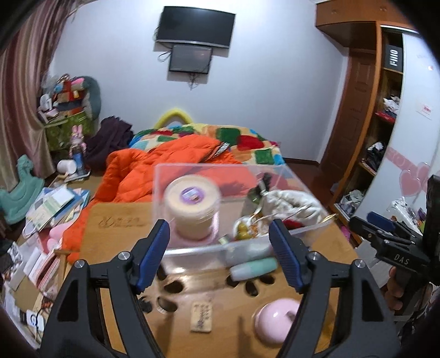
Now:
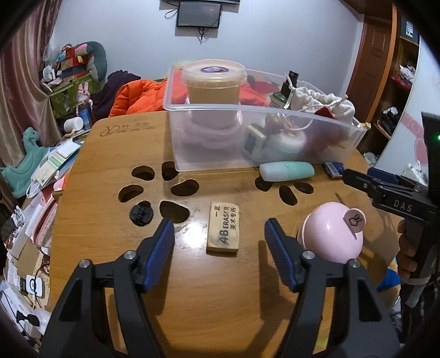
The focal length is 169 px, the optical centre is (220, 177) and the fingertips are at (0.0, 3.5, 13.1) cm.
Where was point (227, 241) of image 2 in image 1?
[203, 327]
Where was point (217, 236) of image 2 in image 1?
[196, 324]
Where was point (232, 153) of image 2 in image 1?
[209, 258]
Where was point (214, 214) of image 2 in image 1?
[194, 310]
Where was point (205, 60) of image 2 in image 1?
[187, 177]
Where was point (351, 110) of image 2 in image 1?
[316, 212]
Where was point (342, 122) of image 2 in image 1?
[305, 227]
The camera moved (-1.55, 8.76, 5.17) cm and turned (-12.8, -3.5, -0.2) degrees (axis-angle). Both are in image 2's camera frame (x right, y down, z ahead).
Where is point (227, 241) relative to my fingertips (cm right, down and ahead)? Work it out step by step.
Match in image 1: (203, 327)
Lens distortion: too large to triangulate
Estimated depth ≈ 11.6 cm
Right of the camera ≈ 0.5 cm
Down from the camera ≈ 4.6 cm
Offset = (right, down, depth) − fingertips = (0.5, 4.6, 11.6) − (0.0, 3.5, 13.1) = (0.5, 1.1, -1.5) cm
Between the fingers? yes
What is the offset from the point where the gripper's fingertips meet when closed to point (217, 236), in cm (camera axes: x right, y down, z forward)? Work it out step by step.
Match in image 1: (196, 324)
Lens distortion: too large to triangulate
Estimated depth ≈ 11.7 cm
Right of the camera = (x − centre x) × depth ÷ focal length = (217 − 220) × 11.7 ÷ 169 = -0.2 cm
Down from the camera = (y − centre y) × depth ÷ focal length = (236 − 177) × 11.7 ÷ 169 = 4.1 cm
Offset = (right, down, depth) − fingertips = (-0.2, 4.1, 11.7) − (0.0, 3.5, 13.1) = (-0.2, 0.6, -1.4) cm
Between the fingers? yes
